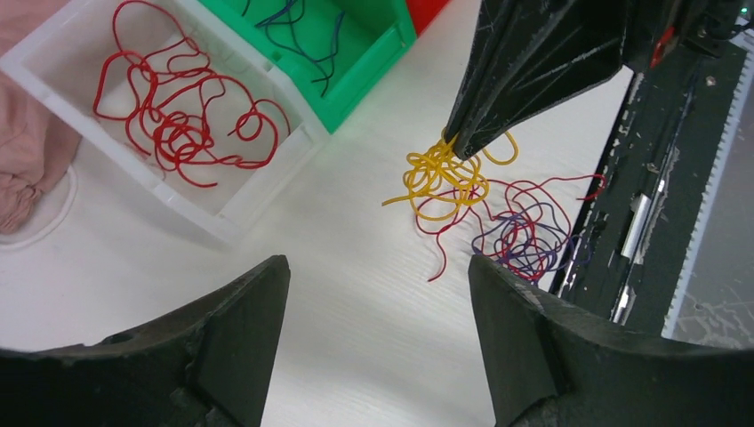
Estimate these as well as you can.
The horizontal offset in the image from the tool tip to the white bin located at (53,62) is 22 centimeters to the left.
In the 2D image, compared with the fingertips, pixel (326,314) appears lower.
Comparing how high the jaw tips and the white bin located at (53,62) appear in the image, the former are lower.
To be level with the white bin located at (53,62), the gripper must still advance 17 centimeters.
